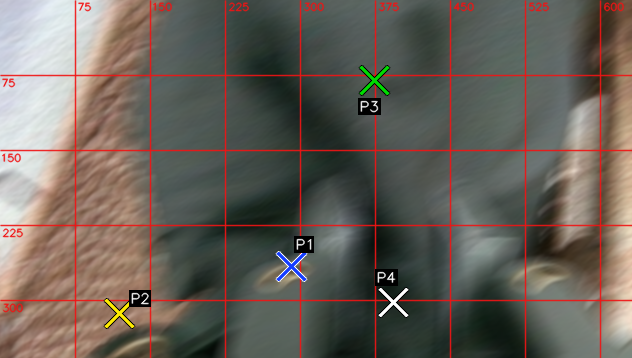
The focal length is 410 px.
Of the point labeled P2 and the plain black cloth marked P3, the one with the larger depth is the point labeled P2.
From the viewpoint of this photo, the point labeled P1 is 7.4 cm away.
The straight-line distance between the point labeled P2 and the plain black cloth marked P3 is 26.7 cm.
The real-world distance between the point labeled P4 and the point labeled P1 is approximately 2.6 cm.
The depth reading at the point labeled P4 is 8.6 cm.
